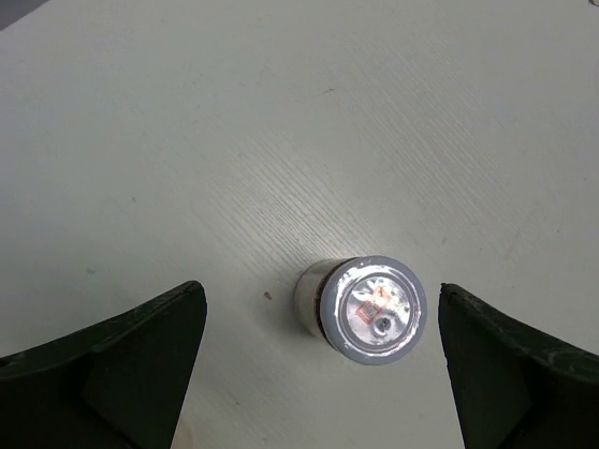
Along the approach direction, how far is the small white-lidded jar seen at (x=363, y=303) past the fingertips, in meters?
About 0.039 meters.
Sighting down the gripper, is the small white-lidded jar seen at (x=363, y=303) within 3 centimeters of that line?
No.
